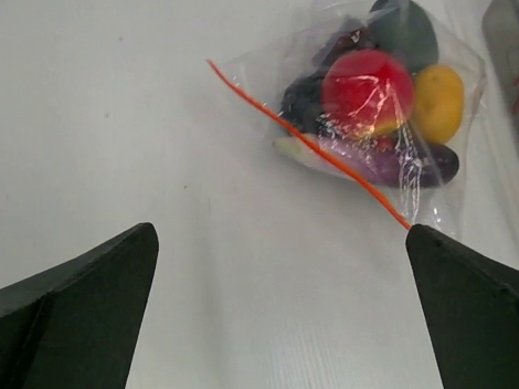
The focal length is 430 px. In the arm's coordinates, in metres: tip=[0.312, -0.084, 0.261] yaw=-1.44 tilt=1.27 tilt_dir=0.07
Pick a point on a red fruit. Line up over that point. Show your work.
Red fruit: at (367, 92)
Spot straight below the gripper: (234, 311)
Offset right in the image ≈ 0.093 m
Offset up in the image ≈ 0.167 m
Image right, in the arm's axes = (cos(yaw), sin(yaw)) = (cos(-1.44), sin(-1.44)) = (0.130, -0.991)
Image up, in the arm's axes = (-sin(yaw), cos(yaw)) = (0.991, 0.130)
Move = offset right × image right + offset up × image up = 0.093 × (0.130, -0.991) + 0.167 × (0.991, 0.130) = (0.178, -0.070) m
New position = tip + move = (0.312, -0.084) + (0.178, -0.070) = (0.490, -0.154) m
Length of the move = √(0.178² + (-0.070)²) = 0.191 m
Lined up before the move (within 0.02 m)? 0.191 ≥ 0.02, so no
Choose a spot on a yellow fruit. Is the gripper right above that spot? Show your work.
Yellow fruit: at (437, 102)
Spot straight below the gripper: (234, 311)
Offset right in the image ≈ 0.175 m
Offset up in the image ≈ 0.189 m
Image right, in the arm's axes = (cos(yaw), sin(yaw)) = (cos(-1.44), sin(-1.44)) = (0.130, -0.991)
Image up, in the arm's axes = (-sin(yaw), cos(yaw)) = (0.991, 0.130)
Move = offset right × image right + offset up × image up = 0.175 × (0.130, -0.991) + 0.189 × (0.991, 0.130) = (0.210, -0.149) m
New position = tip + move = (0.312, -0.084) + (0.210, -0.149) = (0.522, -0.233) m
Length of the move = √(0.210² + (-0.149)²) = 0.257 m
Lined up (within 0.02 m)? 0.257 ≥ 0.02, so no
